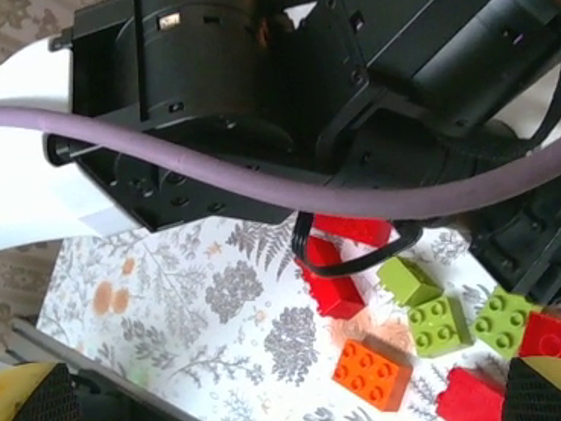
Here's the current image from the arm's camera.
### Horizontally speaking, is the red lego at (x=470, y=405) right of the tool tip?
yes

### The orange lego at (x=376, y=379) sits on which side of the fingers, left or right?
I'd say right.

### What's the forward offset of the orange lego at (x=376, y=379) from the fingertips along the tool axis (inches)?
9.0 inches forward.

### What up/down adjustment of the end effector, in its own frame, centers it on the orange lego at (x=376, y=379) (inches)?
The gripper should go 9.0 inches down.

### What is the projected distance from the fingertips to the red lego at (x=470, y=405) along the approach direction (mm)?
I'd say 178 millimeters.

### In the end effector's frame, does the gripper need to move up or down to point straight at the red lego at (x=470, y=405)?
Go down.

